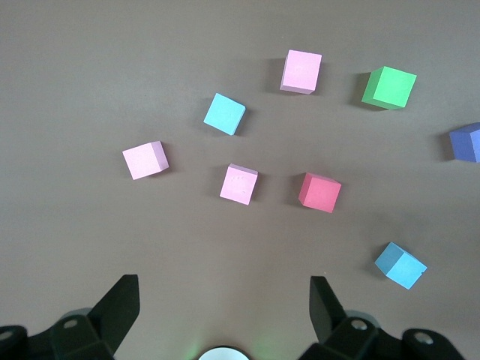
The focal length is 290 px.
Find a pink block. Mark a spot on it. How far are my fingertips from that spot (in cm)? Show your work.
Where the fingertips would meet: at (224, 293), depth ≈ 16.4 cm
Pink block: at (145, 159), depth ≈ 56.9 cm
Ahead = object depth - fingertip depth = 56.9 - 16.4 = 40.5 cm
Right of the fingertips ≈ -17.9 cm
Down from the fingertips ≈ -10.9 cm
Total distance = sqrt(ahead^2 + right^2 + down^2) = sqrt(40.5^2 + (-17.9)^2 + (-10.9)^2) = 45.6 cm
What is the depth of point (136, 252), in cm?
67.3
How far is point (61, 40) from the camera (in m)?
0.593
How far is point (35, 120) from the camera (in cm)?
62.6
